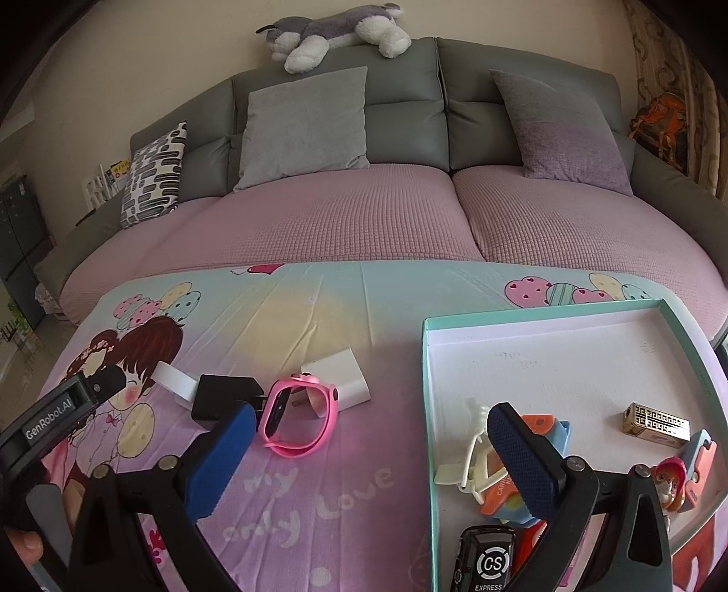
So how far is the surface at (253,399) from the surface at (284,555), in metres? 0.118
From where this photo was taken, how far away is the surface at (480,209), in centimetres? 48.6
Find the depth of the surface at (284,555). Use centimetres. 12.7
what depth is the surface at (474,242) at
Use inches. 16.6
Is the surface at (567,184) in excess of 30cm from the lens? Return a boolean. true
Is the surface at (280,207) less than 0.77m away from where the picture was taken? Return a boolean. true
